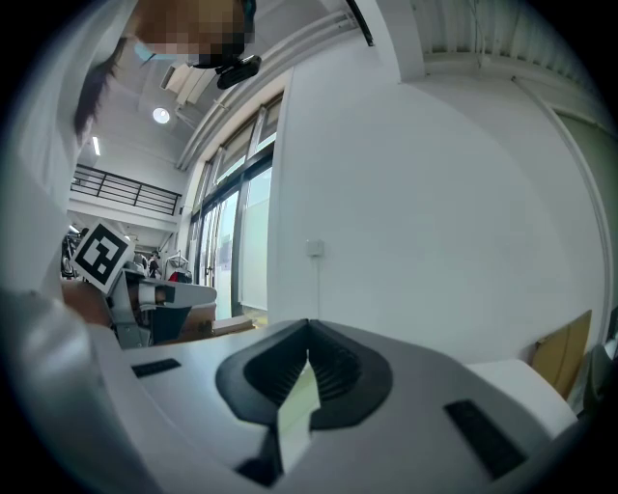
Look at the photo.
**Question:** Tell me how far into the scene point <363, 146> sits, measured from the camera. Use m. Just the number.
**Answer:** 0.72

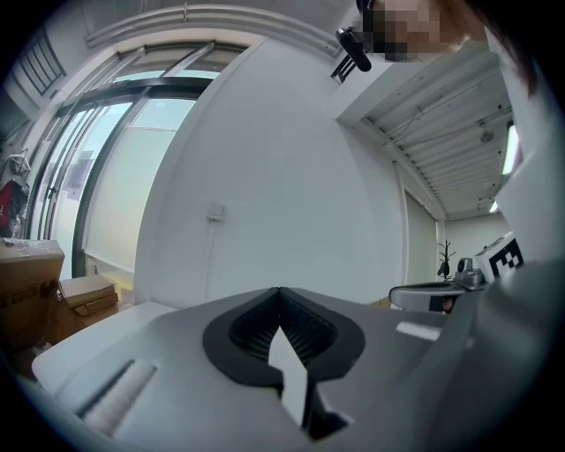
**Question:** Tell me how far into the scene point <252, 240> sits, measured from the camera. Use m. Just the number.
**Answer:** 0.67

